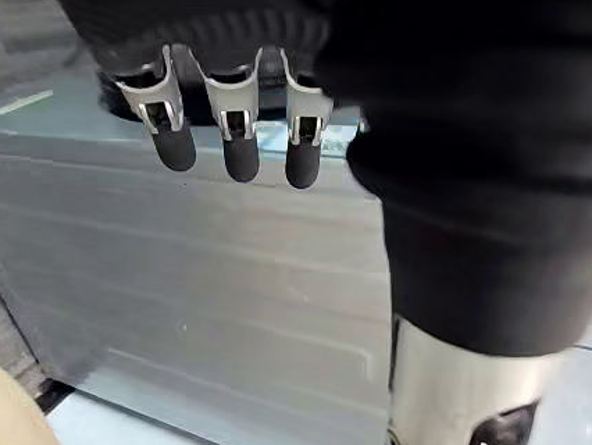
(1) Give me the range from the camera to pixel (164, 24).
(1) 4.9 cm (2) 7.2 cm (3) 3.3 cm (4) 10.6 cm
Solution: 2
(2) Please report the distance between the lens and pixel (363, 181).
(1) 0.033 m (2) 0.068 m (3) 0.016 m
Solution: 2
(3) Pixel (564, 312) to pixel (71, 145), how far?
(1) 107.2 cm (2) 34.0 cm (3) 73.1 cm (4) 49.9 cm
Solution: 4
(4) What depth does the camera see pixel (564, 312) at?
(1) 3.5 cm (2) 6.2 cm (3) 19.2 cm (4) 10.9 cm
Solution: 2
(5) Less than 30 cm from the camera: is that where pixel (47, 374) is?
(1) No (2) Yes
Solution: 1
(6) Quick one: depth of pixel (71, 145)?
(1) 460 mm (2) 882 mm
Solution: 1
